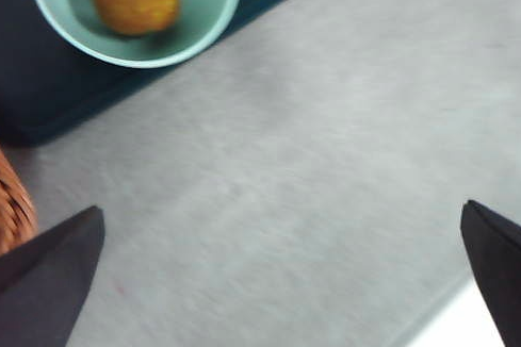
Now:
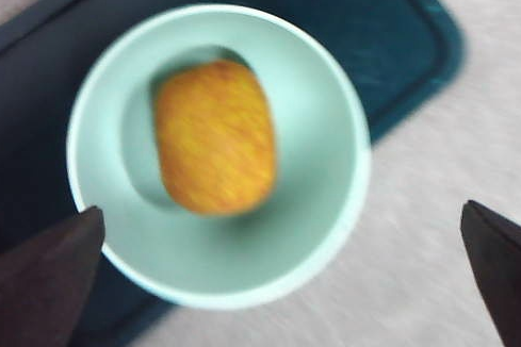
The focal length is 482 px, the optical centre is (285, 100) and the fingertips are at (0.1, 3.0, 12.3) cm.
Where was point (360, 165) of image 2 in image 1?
out of view
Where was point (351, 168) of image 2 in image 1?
out of view
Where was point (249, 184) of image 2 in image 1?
[158, 5]
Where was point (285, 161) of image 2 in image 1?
[185, 0]
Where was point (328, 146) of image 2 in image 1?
out of view
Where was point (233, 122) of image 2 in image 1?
out of view
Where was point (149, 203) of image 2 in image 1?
[85, 28]
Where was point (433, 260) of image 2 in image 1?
[293, 102]
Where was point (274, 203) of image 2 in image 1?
[176, 30]
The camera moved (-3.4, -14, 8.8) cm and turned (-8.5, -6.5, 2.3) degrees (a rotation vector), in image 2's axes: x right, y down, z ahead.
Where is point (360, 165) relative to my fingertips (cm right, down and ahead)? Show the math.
Same point in image 1: out of view, so can't triangulate
Depth ≈ 20.5 cm
Right of the camera = (x − centre x) × depth ÷ focal length = (360 − 285) × 20.5 ÷ 482 = 3.2 cm
Down from the camera = (y − centre y) × depth ÷ focal length = (165 − 100) × 20.5 ÷ 482 = 2.8 cm
Offset = (right, down, depth) − fingertips = (3.2, 2.8, 20.5) − (0.1, 3.0, 12.3) = (3.1, -0.2, 8.2) cm
Between the fingers? no
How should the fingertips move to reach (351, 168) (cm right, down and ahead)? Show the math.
Same point in image 1: out of view, so can't triangulate
Depth ≈ 20.8 cm
Right of the camera = (x − centre x) × depth ÷ focal length = (351 − 285) × 20.8 ÷ 482 = 2.8 cm
Down from the camera = (y − centre y) × depth ÷ focal length = (168 − 100) × 20.8 ÷ 482 = 2.9 cm
Offset = (right, down, depth) − fingertips = (2.8, 2.9, 20.8) − (0.1, 3.0, 12.3) = (2.7, -0.1, 8.5) cm
Between the fingers? no
